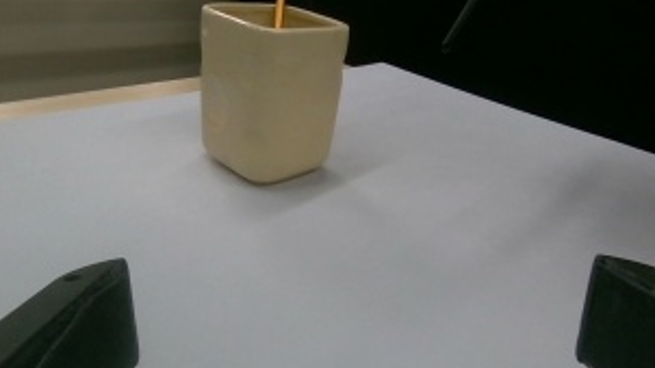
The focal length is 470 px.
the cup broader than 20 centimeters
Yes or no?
no
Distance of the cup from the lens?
29.1 centimeters
